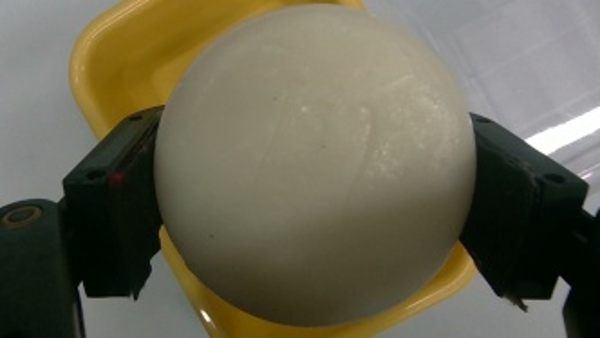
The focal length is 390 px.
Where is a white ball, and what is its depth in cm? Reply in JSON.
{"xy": [317, 140], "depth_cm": 7.1}
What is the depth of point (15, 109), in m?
0.17
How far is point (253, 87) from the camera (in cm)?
7.3
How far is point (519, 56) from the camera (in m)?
0.15
